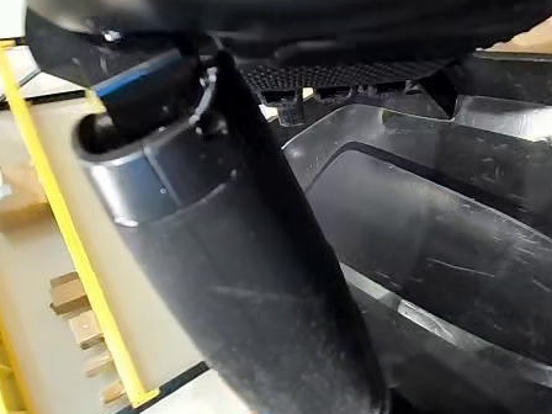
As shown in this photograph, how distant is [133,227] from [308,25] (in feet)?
0.135

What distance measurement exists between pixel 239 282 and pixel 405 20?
50 mm

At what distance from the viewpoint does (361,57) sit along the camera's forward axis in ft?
0.216

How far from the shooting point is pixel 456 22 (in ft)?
0.173

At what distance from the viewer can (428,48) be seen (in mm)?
62

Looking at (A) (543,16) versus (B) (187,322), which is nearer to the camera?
(A) (543,16)

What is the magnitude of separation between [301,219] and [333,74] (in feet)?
0.100

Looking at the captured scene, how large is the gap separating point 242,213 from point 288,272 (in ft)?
0.051

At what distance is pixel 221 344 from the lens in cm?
7.5

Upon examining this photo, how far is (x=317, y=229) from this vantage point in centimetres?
7.7

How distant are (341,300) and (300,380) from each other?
20 mm

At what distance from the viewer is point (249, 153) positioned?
0.062 meters

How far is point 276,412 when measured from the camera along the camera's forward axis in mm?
89

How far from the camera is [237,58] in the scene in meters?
0.065

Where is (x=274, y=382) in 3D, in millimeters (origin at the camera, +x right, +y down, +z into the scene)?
(0, 37, 83)

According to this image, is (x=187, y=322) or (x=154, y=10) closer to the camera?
(x=154, y=10)

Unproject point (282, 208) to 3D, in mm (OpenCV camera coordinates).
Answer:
(1, 0, 67)

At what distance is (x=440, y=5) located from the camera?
4.9 cm

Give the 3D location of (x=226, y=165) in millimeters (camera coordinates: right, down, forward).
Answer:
(-8, -7, 59)
